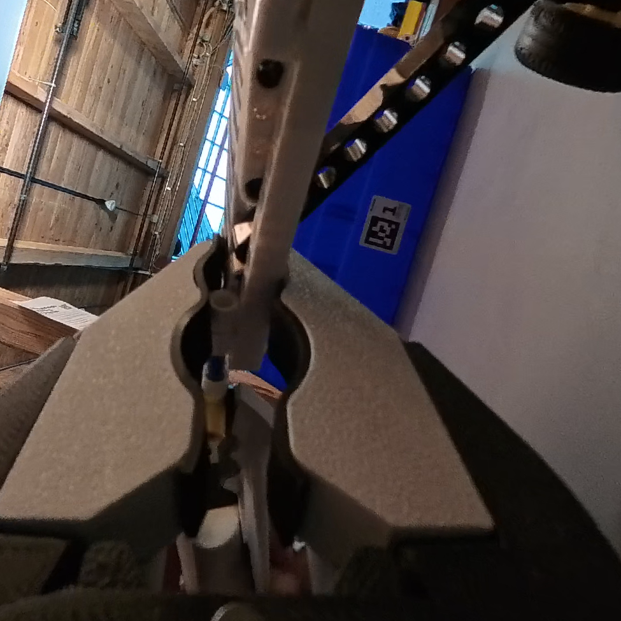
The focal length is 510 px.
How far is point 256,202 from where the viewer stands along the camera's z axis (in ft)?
0.318

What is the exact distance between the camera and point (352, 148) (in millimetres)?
116

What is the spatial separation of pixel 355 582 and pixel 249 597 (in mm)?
13

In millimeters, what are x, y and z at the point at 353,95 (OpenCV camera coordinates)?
(28, -162, 383)

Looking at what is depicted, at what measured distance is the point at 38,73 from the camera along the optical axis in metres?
3.664

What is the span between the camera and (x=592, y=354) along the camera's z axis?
0.398ft

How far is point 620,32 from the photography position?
0.393ft

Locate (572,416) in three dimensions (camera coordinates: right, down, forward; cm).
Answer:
(5.5, 2.2, 12.2)

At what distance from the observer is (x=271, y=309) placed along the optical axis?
110 mm

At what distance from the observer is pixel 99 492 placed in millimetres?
65

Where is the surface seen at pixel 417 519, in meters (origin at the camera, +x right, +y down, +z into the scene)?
(0.013, 0.026, 0.068)

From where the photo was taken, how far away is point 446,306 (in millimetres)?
262

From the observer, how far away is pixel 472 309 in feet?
0.716
